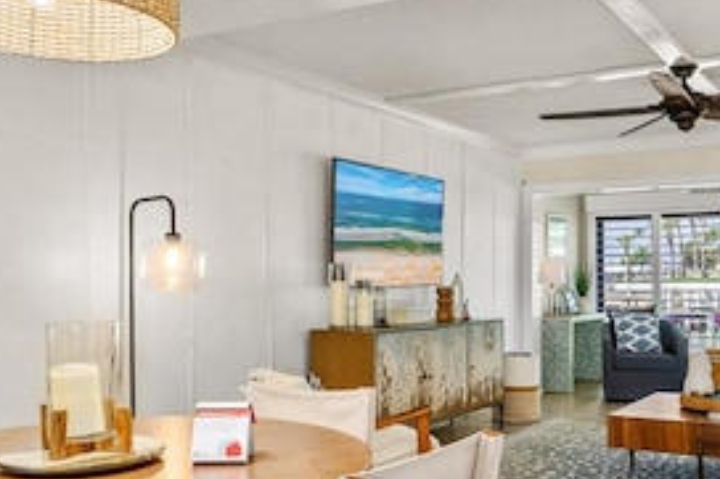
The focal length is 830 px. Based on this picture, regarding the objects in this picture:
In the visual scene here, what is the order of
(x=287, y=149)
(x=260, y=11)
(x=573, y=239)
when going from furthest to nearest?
(x=573, y=239), (x=287, y=149), (x=260, y=11)

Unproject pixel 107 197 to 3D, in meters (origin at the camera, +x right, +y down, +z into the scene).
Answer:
(-1.17, -0.20, 4.04)

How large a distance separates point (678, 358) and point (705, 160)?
179 centimetres

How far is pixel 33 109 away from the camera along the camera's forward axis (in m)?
3.75

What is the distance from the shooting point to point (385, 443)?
352 cm

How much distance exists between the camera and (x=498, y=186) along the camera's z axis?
7735 millimetres

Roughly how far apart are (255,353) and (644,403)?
228 cm

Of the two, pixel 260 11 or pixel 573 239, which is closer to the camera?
pixel 260 11

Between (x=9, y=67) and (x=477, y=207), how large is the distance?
14.7 ft

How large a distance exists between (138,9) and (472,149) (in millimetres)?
5759

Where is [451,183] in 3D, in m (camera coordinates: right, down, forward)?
(0.79, -0.47, 6.96)

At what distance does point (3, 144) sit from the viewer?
3646mm

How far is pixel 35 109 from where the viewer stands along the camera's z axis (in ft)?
12.4

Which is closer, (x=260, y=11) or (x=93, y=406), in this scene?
(x=93, y=406)

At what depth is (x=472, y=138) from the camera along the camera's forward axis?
722 cm

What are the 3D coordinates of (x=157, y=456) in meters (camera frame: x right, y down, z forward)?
(-0.46, 0.50, 1.96)

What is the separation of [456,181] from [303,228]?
2.18m

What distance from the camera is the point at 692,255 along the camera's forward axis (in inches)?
375

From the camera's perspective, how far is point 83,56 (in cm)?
215

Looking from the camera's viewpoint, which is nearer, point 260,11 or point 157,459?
point 157,459

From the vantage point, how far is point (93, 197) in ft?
13.1

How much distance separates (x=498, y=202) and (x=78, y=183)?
460cm

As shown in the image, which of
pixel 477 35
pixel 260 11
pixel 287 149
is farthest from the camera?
pixel 287 149
